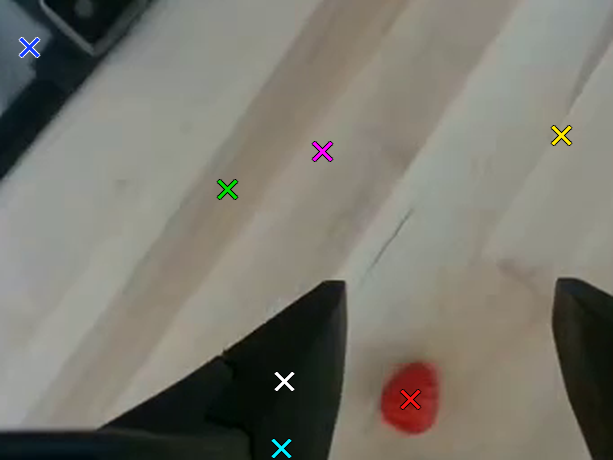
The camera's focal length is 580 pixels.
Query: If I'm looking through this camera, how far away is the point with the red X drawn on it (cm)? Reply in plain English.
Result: I'd say 23.0 centimetres.
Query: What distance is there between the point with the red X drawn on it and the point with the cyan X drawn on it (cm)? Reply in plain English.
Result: That's roughly 17.2 centimetres.
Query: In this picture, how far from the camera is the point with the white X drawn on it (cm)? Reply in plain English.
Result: Approximately 7.0 centimetres.
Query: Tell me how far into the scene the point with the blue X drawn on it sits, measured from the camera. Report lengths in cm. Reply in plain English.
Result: I'd estimate 28.1 centimetres.
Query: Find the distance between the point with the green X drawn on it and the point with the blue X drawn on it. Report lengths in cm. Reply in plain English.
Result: Close to 11.1 centimetres.
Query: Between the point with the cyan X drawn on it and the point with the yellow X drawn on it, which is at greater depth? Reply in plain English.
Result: The point with the yellow X drawn on it is deeper.
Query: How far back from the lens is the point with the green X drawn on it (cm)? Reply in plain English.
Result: The point with the green X drawn on it sits about 25.9 centimetres away.
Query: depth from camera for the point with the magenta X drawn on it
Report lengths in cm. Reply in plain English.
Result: Looks like 25.7 centimetres.
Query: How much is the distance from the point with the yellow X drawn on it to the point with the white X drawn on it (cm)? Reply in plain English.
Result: Around 21.8 centimetres.
